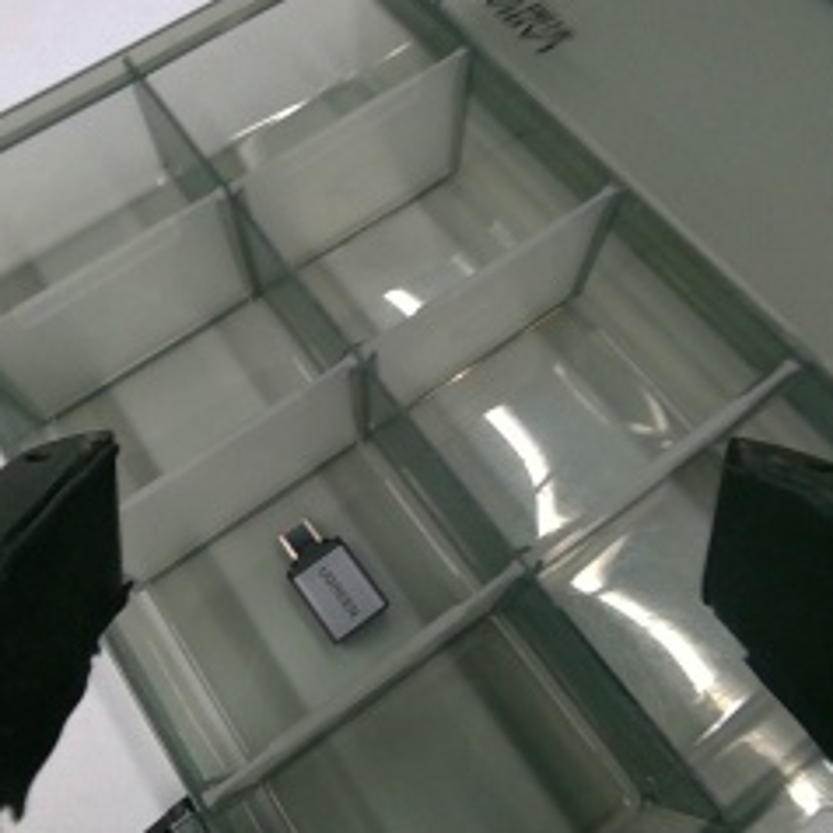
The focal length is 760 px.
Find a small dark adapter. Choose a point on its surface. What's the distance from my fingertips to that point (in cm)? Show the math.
Where the fingertips would meet: pixel (398, 460), depth ≈ 11.2 cm
Small dark adapter: pixel (330, 589), depth ≈ 16.2 cm
Forward = object depth - fingertip depth = 16.2 - 11.2 = 5.0 cm
Right of the fingertips ≈ -1.0 cm
Down from the fingertips ≈ 3.0 cm
Distance = √(forward² + right² + down²) = √(5.0² + (-1.0)² + 3.0²) = 5.9 cm
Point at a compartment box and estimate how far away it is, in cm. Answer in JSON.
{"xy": [439, 348], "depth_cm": 16.3}
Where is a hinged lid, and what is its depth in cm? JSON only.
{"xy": [806, 208], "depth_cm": 19.2}
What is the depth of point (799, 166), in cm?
19.7
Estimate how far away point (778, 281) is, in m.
0.185
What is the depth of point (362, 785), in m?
0.152
